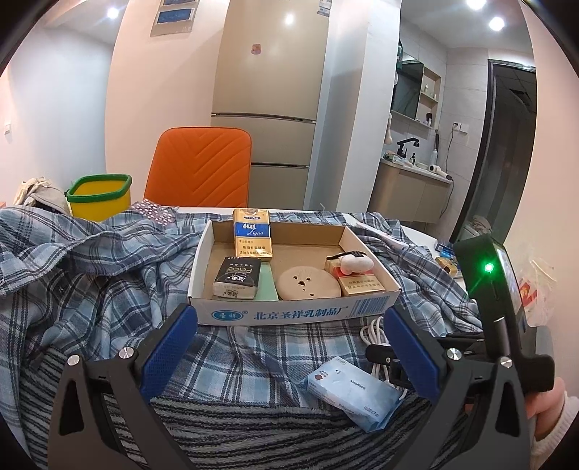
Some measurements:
The camera depth at point [337, 99] is 1264 mm.
The camera depth at point [115, 224] is 299 mm.
The camera depth at point [261, 180] is 1102 mm.
